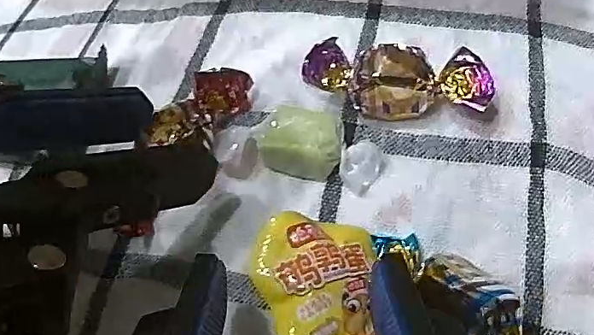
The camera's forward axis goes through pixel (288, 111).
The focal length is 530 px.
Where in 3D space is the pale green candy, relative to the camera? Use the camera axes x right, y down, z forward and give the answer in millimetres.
(1, 4, 153)

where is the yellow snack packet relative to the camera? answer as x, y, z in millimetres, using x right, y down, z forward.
(3, 34, 122)

